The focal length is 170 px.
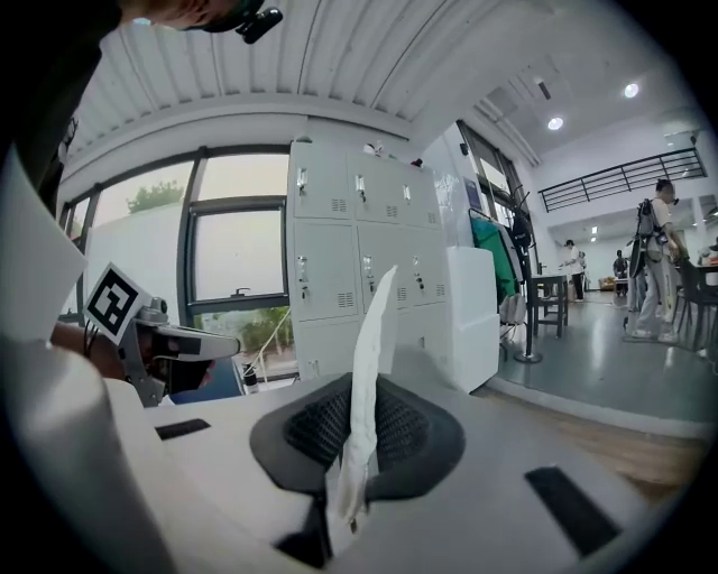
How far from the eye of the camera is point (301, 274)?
0.70m

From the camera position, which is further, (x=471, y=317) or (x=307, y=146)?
(x=471, y=317)

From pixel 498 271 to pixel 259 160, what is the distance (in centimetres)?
260.7

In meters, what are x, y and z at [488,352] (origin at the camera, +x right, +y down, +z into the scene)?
(0.935, 0.472, 1.065)

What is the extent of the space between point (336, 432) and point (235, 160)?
7.111 ft

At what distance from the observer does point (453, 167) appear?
71.59 inches

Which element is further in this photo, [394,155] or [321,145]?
[394,155]

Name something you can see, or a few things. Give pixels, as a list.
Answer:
- cushion (368, 380)

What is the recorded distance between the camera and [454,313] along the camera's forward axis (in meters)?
1.00

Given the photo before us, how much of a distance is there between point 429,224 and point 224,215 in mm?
1639

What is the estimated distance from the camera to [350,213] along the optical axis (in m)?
0.79

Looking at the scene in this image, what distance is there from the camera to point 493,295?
1.12 metres

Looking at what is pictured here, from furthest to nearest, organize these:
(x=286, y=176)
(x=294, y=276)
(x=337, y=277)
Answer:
(x=286, y=176), (x=337, y=277), (x=294, y=276)

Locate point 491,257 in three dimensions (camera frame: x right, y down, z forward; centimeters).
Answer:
(99.9, -25.3, 113.1)

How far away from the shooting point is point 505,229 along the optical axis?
58.14 inches

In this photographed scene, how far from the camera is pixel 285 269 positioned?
4.454 feet

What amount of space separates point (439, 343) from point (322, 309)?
726mm

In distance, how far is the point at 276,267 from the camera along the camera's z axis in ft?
4.37
